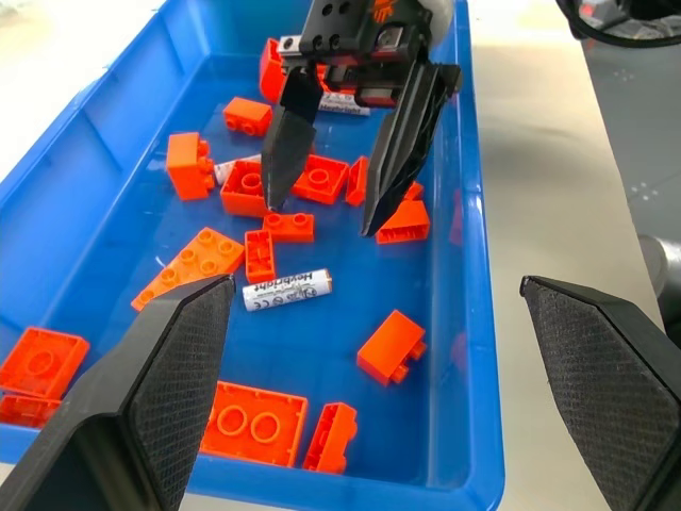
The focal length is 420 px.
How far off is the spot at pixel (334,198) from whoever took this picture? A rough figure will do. It's 256 mm away.
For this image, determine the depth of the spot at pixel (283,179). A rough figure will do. Close to 224 mm.
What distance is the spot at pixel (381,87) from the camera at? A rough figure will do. Somewhere near 194 mm.
